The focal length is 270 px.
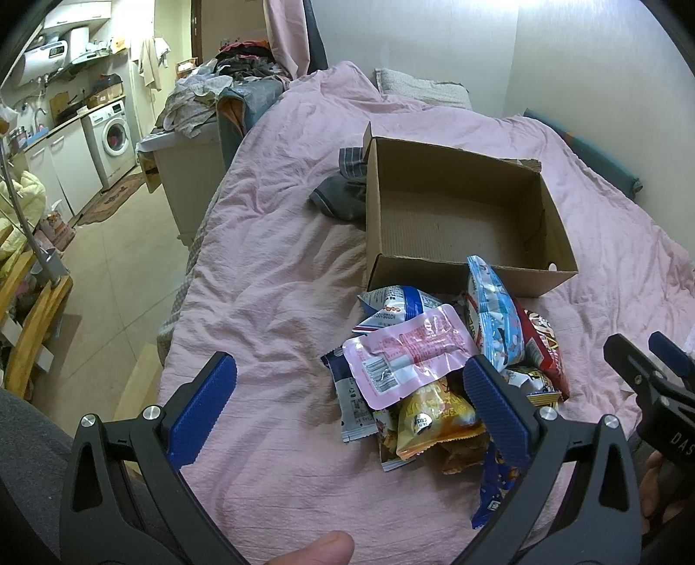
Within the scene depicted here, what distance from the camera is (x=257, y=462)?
0.174 metres

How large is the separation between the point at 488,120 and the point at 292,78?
90.8 cm

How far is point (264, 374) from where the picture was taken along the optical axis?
241 mm

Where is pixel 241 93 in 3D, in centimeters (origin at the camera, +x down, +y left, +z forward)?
(-38.4, 22.3, 42.4)

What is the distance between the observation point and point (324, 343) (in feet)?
0.871

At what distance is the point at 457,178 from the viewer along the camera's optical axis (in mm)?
372

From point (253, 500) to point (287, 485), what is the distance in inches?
1.25

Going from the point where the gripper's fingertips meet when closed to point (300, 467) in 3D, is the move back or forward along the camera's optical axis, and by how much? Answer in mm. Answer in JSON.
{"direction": "forward", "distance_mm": 44}

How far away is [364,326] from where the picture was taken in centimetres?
22.2

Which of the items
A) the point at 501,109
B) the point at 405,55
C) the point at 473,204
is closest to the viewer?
the point at 473,204

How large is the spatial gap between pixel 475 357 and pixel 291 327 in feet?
0.683

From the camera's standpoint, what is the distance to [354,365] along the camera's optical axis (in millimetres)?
193

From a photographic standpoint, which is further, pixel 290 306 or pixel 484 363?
pixel 290 306

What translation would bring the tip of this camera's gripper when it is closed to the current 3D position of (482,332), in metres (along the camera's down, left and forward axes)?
(0.011, -0.114, 0.075)

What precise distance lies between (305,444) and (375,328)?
119 mm

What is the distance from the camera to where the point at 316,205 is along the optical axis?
1.420ft

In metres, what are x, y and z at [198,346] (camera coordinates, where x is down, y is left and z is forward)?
(0.069, 0.156, 0.239)

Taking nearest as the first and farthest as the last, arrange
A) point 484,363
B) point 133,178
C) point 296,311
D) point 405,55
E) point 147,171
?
point 484,363
point 296,311
point 147,171
point 405,55
point 133,178

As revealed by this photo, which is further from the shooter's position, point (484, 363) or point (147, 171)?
point (147, 171)

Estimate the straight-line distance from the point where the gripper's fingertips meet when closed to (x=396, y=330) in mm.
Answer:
93

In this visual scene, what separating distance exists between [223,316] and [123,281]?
3.841 ft

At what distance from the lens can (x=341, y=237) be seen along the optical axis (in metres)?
0.393

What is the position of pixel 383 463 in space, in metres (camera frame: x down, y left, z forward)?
(0.149, -0.028, 0.179)

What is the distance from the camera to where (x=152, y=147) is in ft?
2.058

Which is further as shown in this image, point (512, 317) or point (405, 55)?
point (405, 55)

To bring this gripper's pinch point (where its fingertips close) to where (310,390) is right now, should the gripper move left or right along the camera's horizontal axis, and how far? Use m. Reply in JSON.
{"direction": "left", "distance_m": 0.036}
